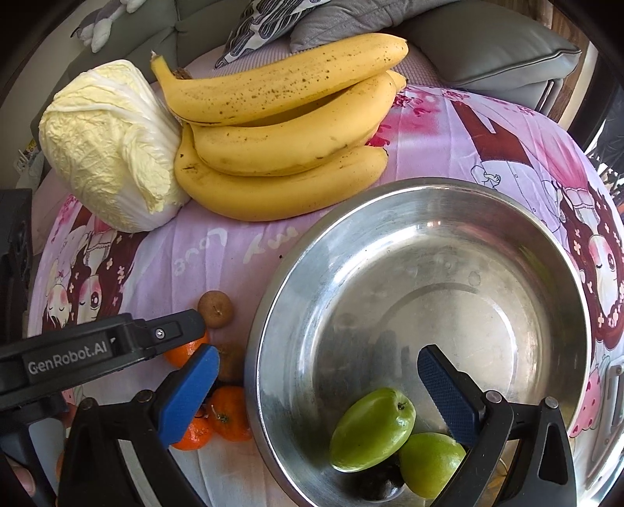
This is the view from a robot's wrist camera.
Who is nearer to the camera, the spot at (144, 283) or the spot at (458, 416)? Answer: spot at (458, 416)
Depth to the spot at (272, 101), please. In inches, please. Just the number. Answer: 4.7
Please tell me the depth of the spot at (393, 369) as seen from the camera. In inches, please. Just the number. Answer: 5.2
